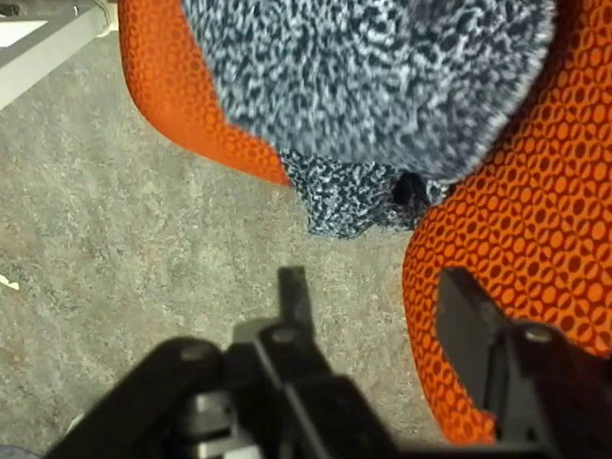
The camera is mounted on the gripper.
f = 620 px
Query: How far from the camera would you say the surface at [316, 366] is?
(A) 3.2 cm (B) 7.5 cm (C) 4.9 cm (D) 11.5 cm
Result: D
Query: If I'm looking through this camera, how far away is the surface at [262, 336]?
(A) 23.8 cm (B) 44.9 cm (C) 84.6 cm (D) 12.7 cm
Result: D
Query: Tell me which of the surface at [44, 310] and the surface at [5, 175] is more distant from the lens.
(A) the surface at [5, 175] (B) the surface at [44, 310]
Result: B
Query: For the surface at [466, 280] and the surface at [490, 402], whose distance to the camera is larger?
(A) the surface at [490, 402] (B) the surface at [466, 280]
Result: B
